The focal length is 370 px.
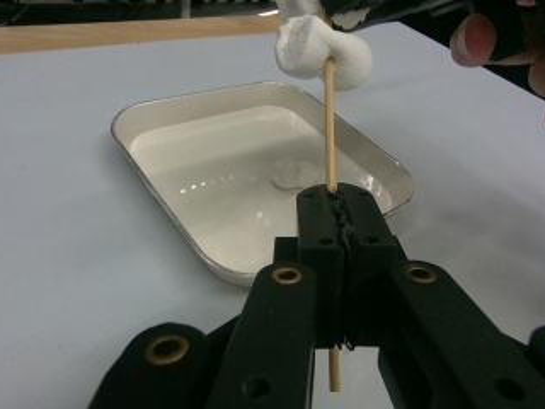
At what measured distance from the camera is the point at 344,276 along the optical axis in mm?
79

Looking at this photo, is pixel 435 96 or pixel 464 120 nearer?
pixel 464 120

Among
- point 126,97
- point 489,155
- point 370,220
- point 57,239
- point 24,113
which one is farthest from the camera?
point 489,155

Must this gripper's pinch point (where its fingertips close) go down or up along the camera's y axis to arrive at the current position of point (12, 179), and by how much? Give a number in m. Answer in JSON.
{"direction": "up", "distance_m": 0.021}

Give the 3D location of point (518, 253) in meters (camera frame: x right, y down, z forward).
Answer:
(0.161, 0.032, 0.231)

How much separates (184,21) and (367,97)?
246mm

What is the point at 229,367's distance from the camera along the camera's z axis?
5.1 centimetres

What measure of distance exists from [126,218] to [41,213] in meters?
0.040

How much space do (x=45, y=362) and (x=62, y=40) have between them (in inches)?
12.88

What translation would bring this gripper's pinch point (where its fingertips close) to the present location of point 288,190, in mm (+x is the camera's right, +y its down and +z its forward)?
(-6, -17, 121)

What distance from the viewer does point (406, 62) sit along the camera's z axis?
43.1 centimetres

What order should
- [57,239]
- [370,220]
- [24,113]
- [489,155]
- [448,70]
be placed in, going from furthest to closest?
[448,70] > [489,155] > [24,113] > [57,239] > [370,220]

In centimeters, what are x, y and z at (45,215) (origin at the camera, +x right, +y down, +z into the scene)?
(-11.4, 0.6, 19.2)

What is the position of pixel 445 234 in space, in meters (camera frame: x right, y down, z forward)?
(0.112, 0.019, 0.232)

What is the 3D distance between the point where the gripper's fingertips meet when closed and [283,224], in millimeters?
101

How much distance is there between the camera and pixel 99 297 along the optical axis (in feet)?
0.545

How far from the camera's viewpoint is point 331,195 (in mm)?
102

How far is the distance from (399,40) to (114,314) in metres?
0.479

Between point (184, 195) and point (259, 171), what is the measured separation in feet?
0.170

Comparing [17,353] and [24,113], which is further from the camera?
[24,113]

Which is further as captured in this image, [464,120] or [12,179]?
[464,120]

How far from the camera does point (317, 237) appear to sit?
0.265 feet

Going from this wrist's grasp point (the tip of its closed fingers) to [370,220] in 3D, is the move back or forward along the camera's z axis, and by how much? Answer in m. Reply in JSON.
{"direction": "back", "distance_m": 0.027}

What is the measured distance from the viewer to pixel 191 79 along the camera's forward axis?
0.315 m

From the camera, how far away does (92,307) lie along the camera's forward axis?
162mm

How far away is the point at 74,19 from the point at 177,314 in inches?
77.06

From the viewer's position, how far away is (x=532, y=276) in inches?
8.59
